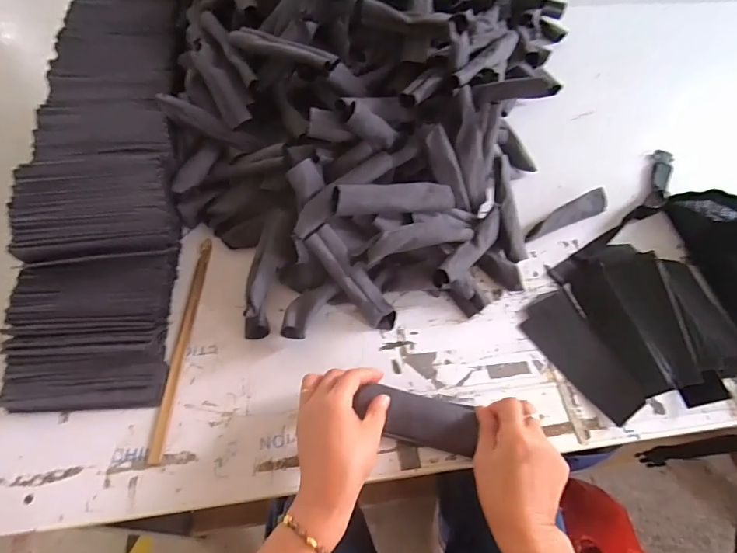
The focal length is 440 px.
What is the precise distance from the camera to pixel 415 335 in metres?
0.530

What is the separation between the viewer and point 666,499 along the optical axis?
1146mm

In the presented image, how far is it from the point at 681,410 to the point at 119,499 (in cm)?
60.0

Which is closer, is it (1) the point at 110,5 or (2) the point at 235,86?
(2) the point at 235,86

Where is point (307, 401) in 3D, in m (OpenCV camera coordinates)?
(-0.059, 0.122, 0.429)

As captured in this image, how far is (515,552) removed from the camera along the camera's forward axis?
1.216 feet

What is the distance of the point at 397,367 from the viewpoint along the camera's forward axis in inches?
19.96

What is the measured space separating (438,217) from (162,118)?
0.381 meters

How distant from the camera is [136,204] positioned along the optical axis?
1.659 ft

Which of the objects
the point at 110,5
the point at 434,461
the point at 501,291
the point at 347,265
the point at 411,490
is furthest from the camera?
the point at 411,490

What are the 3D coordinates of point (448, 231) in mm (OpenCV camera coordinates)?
(94, -53, 516)

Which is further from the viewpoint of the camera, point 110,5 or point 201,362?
point 110,5

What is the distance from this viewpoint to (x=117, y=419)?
1.507ft

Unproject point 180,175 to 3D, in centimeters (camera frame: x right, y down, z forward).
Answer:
(-23.7, -12.8, 55.8)

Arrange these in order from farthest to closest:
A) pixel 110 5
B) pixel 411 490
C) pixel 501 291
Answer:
1. pixel 411 490
2. pixel 110 5
3. pixel 501 291

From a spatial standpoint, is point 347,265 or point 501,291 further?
point 501,291

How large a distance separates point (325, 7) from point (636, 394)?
61.0cm

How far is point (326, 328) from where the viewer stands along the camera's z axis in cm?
52.0

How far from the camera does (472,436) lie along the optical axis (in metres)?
0.458

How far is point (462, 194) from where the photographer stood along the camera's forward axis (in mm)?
571

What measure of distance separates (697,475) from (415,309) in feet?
4.038

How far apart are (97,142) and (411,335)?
44.8 centimetres

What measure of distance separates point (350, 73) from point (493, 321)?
36.6 cm
